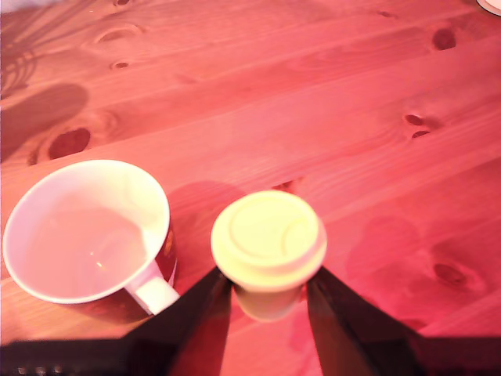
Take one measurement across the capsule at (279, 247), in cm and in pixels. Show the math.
Real span ≈ 3.0 cm
Edge pixels: (228, 277), (322, 223)
Span in the image = √((322 − 228)² + (277 − 223)²) = 108 px
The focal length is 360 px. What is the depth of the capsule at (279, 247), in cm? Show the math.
Depth = focal length × real span / span in the image = 360 × 3.0 / 108 = 10.0 cm
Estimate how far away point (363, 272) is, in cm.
25.4
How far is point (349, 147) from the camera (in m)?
0.313
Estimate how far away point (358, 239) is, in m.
0.267
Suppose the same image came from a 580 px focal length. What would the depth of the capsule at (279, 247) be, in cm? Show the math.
Depth = focal length × real span / span in the image = 580 × 3.0 / 108 = 16.1 cm
